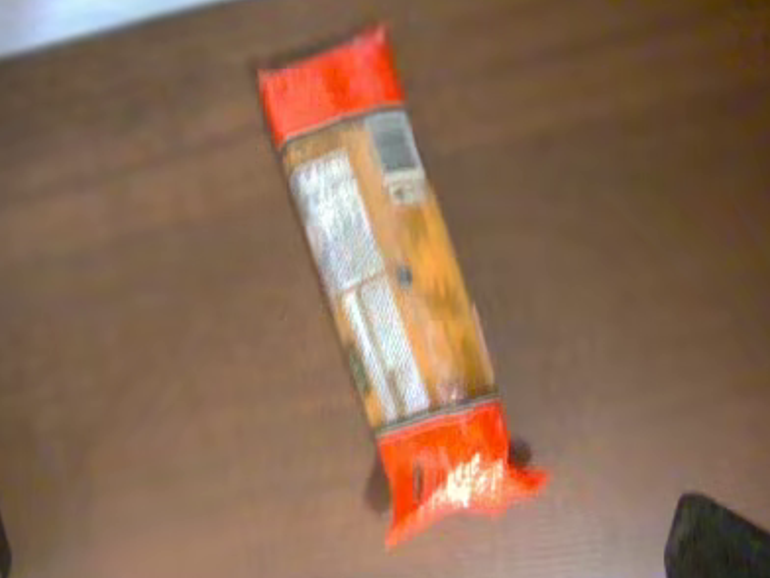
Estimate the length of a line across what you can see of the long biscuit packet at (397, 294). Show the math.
Real span ≈ 28.0 cm
Endpoints: (320, 53), (467, 510)
Span in the image = √((467 − 320)² + (510 − 53)²) = 480 px
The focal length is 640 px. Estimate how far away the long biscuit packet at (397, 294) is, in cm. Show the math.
Depth = focal length × real span / span in the image = 640 × 28.0 / 480 = 37.3 cm
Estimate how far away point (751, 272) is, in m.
0.380
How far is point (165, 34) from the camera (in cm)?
44.0
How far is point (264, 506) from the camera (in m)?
0.385
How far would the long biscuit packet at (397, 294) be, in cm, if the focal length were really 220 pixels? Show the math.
Depth = focal length × real span / span in the image = 220 × 28.0 / 480 = 12.8 cm
